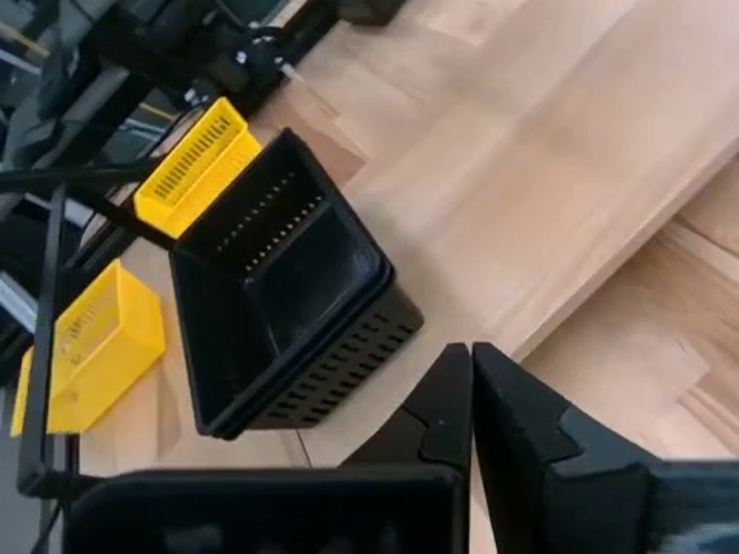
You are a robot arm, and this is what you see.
Looking through the camera, the shelf basket @ (285, 314) is about 32.5 centimetres away.
As the crow flies, the shelf basket @ (285, 314) to the point at (133, 177) is 45.4 centimetres.
Depth-wise, of the point at (530, 166) and the point at (233, 423), the nearer is the point at (233, 423).
Comparing the point at (94, 86) with the point at (354, 380), the object at greater depth is the point at (94, 86).
In this image, the depth of the point at (510, 163) is roughly 28.5 centimetres.
The z-distance from the camera to the point at (133, 177) is 67.4 centimetres.
